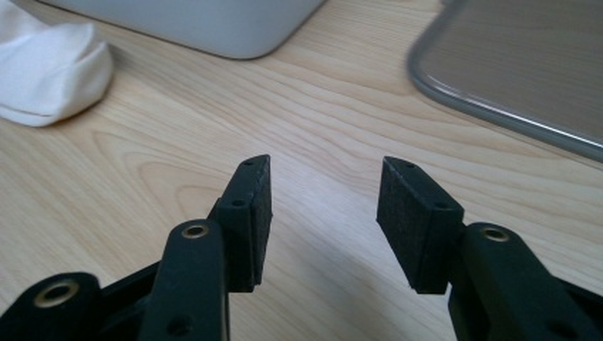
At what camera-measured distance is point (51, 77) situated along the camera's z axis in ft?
0.604

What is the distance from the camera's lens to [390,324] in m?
0.111

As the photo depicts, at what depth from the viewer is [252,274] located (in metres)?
0.077

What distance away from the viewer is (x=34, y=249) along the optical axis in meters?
0.142

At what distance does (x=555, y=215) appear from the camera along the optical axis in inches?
5.12

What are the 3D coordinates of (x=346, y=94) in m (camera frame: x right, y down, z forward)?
(0.027, -0.045, 0.185)

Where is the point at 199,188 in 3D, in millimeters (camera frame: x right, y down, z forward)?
(-50, 9, 153)

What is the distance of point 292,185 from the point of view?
15.0cm

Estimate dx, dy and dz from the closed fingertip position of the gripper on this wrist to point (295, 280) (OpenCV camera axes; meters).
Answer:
(-0.011, 0.038, 0.011)

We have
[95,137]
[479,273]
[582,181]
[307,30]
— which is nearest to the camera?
[479,273]

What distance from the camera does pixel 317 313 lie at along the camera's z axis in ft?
0.380

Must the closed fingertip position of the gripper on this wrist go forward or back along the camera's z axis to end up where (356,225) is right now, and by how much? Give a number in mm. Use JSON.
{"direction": "forward", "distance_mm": 23}

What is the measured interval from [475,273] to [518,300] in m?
0.011

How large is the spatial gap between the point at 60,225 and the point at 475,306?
0.175 m

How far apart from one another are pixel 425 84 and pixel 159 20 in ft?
0.600

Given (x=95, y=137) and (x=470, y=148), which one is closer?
(x=470, y=148)

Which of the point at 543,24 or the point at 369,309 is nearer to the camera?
the point at 369,309

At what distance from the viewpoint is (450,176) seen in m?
0.145

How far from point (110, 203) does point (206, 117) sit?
0.226 feet

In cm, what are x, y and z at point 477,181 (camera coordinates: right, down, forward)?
(8.2, 0.5, 14.3)

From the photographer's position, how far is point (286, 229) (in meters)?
0.137

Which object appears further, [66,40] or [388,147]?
[66,40]

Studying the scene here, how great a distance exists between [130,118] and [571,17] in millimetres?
296

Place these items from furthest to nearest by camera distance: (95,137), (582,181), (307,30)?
(307,30) → (95,137) → (582,181)

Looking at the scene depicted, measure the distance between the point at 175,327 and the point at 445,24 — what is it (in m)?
0.241

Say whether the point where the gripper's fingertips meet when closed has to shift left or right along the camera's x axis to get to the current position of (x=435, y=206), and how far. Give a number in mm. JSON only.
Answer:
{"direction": "right", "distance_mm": 23}

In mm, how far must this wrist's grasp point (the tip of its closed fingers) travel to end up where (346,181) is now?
38
